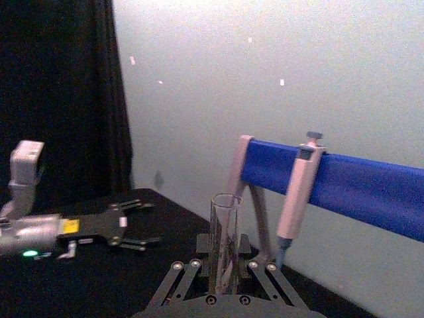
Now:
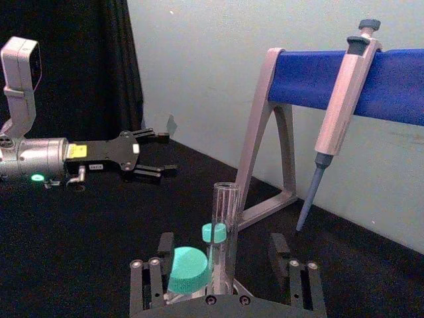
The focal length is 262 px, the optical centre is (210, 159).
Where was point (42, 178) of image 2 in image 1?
[34, 253]
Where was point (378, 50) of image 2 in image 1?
[324, 153]
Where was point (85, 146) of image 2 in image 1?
[76, 221]
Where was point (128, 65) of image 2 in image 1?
[120, 122]
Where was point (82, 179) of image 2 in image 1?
[72, 255]
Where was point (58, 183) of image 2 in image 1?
[48, 254]
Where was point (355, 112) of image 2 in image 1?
[309, 202]
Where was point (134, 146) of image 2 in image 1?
[122, 219]
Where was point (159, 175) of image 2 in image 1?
[143, 248]
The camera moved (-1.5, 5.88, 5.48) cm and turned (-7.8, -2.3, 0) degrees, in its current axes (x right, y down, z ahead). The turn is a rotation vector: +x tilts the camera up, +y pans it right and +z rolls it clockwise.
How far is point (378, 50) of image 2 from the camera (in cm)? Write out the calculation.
Same point in image 1: (324, 153)
Lens distortion: small
Without the rotation = (324, 153) rotated by (7.8, 2.3, 0) degrees = (338, 117)
Shift in y = 117 - 50 = 67 px
Pixels from centre = 117 - 159 = -42 px
Depth = (focal length · move down - pixels from centre · move ahead) / shift = (262 · 5.88 - (-42) · 5.48) / 67 = (1540.56 - (-230.16)) / 67 = 1770.72 / 67 = 26.4 cm
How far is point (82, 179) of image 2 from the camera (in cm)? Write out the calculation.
Same point in image 1: (72, 255)
Lens distortion: small
Without the rotation = (72, 255) rotated by (7.8, 2.3, 0) degrees = (90, 215)
Shift in y = 215 - 179 = 36 px
Pixels from centre = 215 - 159 = 56 px
Depth = (focal length · move down - pixels from centre · move ahead) / shift = (262 · 5.88 - 56 · 5.48) / 36 = (1540.56 - 306.88) / 36 = 1233.68 / 36 = 34.3 cm
